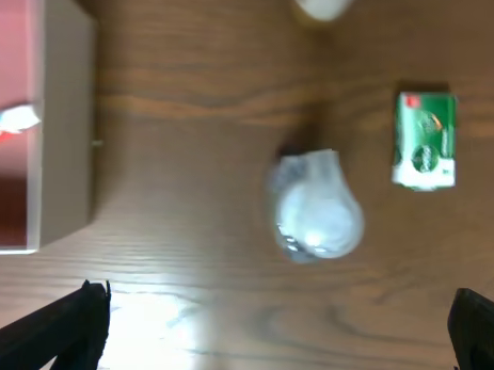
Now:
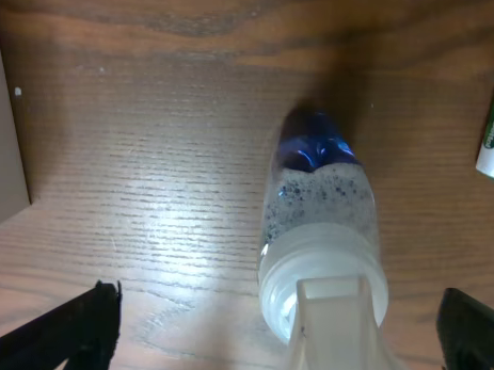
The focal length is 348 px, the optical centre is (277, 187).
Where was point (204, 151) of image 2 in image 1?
[219, 180]
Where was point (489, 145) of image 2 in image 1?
[395, 164]
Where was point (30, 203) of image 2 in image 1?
[89, 223]
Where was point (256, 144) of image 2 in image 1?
[254, 173]
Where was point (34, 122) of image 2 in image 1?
[103, 164]
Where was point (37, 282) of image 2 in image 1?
hidden
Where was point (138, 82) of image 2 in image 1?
[178, 136]
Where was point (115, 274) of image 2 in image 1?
[147, 279]
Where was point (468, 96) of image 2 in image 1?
[380, 139]
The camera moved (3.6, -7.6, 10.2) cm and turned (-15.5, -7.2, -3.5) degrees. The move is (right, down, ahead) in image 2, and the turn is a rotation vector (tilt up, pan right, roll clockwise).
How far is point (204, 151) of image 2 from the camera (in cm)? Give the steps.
Same point in image 1: (219, 180)
Lens distortion: small
With the camera's turn undone = (219, 180) rotated by (15.5, 7.2, 3.5) degrees = (265, 81)
Parallax in y = 81 − 151 = -70 px
Pixels from centre = 81 − 187 = -106 px
Depth = (focal length × move down − pixels from centre × move ahead) ÷ parallax = (348 × (-7.6) − (-106) × 10.2) ÷ (-70) = (-2644.8 − (-1081.2)) ÷ (-70) = -1563.6 ÷ (-70) = 22.3 cm
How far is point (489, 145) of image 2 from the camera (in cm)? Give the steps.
Same point in image 1: (395, 164)
Lens distortion: small
With the camera's turn undone = (395, 164) rotated by (15.5, 7.2, 3.5) degrees = (459, 71)
Parallax in y = 71 − 145 = -74 px
Pixels from centre = 71 − 187 = -116 px
Depth = (focal length × move down − pixels from centre × move ahead) ÷ parallax = (348 × (-7.6) − (-116) × 10.2) ÷ (-74) = (-2644.8 − (-1183.2)) ÷ (-74) = -1461.6 ÷ (-74) = 19.8 cm
